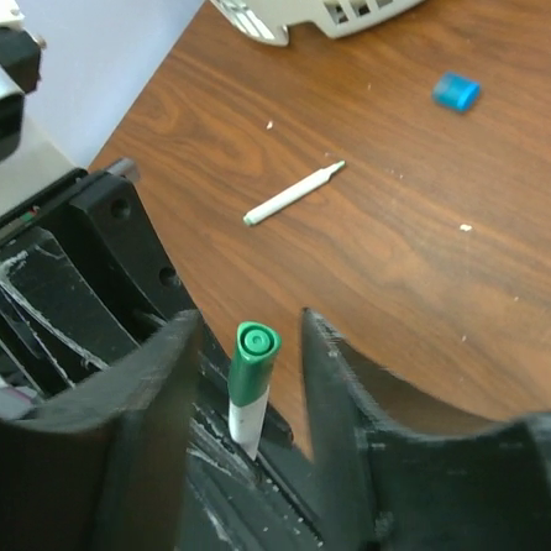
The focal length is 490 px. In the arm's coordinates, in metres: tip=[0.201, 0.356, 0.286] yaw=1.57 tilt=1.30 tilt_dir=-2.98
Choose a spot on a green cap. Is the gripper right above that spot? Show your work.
Green cap: at (252, 356)
Spot straight below the gripper: (433, 399)
Offset right in the picture ≈ 0.009 m (measured parallel to the ground, though from here the point appears left of the landing spot)
Offset up in the picture ≈ -0.014 m (measured parallel to the ground, though from here the point appears above the landing spot)
Picture right, in the arm's axes = (cos(yaw), sin(yaw)) = (cos(1.57), sin(1.57)) = (0.001, 1.000)
Picture up, in the arm's axes = (-sin(yaw), cos(yaw)) = (-1.000, 0.001)
Move = offset right * picture right + offset up * picture up = 0.009 * (0.001, 1.000) + (-0.014) * (-1.000, 0.001) = (0.014, 0.009) m
Goal = tip + move = (0.201, 0.356) + (0.014, 0.009) = (0.215, 0.365) m
Distance to move = sqrt(0.014^2 + 0.009^2) = 0.017 m
Lined up (within 0.02 m)? 0.017 < 0.02, so yes
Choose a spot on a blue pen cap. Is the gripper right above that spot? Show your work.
Blue pen cap: at (455, 90)
Spot straight below the gripper: (433, 399)
Offset right in the picture ≈ 0.056 m
Offset up in the picture ≈ 0.245 m
Picture right, in the arm's axes = (cos(yaw), sin(yaw)) = (cos(1.57), sin(1.57)) = (0.001, 1.000)
Picture up, in the arm's axes = (-sin(yaw), cos(yaw)) = (-1.000, 0.001)
Move = offset right * picture right + offset up * picture up = 0.056 * (0.001, 1.000) + 0.245 * (-1.000, 0.001) = (-0.245, 0.056) m
Goal = tip + move = (0.201, 0.356) + (-0.245, 0.056) = (-0.044, 0.412) m
Distance to move = sqrt((-0.245)^2 + 0.056^2) = 0.251 m
Lined up (within 0.02 m)? 0.251 >= 0.02, so no
